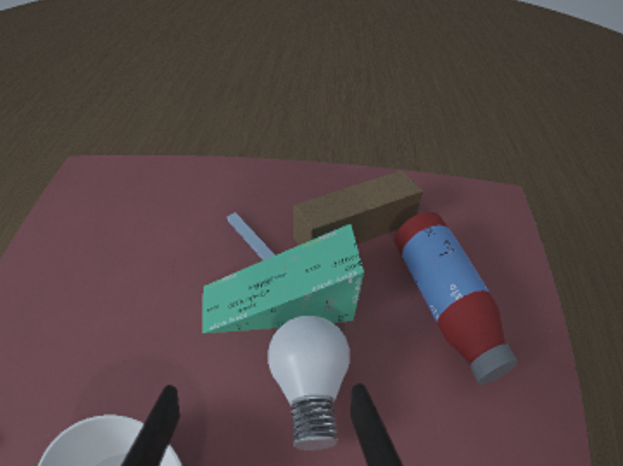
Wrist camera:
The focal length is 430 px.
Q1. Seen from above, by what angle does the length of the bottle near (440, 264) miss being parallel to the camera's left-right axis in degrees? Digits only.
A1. 73

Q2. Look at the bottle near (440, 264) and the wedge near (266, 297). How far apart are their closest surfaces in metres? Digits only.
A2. 0.044

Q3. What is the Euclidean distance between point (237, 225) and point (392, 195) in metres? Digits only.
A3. 0.131

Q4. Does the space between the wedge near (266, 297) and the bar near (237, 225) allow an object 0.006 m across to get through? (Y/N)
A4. Y.

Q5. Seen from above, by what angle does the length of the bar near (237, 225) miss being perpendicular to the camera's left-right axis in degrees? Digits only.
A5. 40

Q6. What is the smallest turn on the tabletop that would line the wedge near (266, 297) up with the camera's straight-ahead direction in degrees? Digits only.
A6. 80

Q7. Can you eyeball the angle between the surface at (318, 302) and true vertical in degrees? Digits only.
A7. 0

